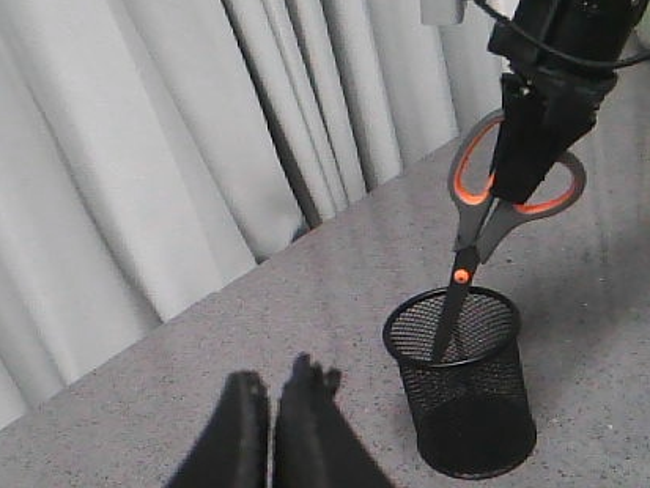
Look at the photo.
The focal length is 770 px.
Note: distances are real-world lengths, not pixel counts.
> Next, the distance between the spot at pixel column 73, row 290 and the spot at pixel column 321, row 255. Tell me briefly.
It's about 10.5 inches.
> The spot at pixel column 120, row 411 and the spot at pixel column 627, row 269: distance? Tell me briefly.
Around 18.0 inches, point to point.
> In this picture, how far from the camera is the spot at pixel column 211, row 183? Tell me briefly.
I'd say 32.0 inches.
